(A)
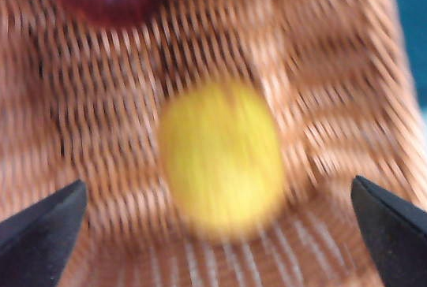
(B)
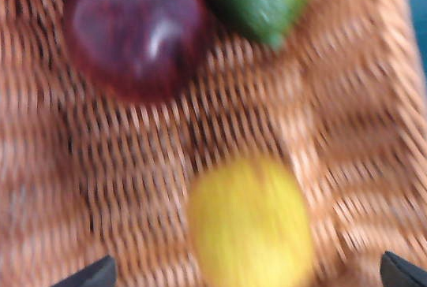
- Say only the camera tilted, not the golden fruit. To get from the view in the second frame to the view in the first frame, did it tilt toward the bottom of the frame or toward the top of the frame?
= toward the bottom of the frame
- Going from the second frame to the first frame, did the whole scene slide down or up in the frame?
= up
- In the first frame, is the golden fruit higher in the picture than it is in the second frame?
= yes
